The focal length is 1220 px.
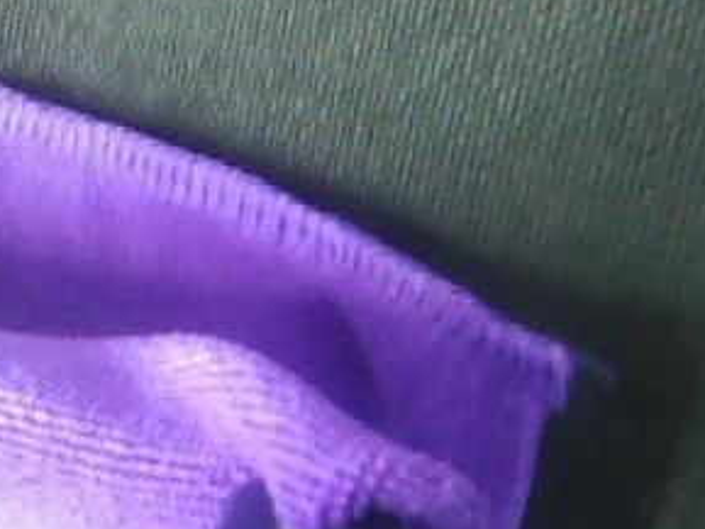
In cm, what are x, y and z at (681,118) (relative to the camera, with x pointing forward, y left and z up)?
(14.4, -3.8, 1.7)

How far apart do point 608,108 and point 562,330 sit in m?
0.027

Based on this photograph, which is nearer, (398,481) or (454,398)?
(398,481)

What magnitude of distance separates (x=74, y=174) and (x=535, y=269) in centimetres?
6.5

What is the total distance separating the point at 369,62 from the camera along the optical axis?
16.0 cm

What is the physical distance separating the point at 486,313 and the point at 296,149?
3.6cm

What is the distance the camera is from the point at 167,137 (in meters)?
0.173

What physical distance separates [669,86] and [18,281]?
0.303ft

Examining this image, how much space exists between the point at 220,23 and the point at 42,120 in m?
0.029

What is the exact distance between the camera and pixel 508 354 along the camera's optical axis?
147mm

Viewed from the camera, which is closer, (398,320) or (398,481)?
(398,481)

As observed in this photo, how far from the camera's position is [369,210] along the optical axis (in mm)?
160

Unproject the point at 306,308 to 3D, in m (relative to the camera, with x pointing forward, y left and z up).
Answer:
(0.156, 0.006, -0.006)

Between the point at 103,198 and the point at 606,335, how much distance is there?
0.070 meters

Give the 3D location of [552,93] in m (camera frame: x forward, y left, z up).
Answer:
(0.150, -0.024, 0.021)

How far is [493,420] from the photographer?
0.147 metres

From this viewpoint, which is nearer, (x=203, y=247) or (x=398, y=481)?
(x=398, y=481)

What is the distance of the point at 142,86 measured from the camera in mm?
174

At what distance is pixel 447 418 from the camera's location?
0.488 ft

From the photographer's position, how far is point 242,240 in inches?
6.26

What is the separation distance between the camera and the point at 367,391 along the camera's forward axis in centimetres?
15.3
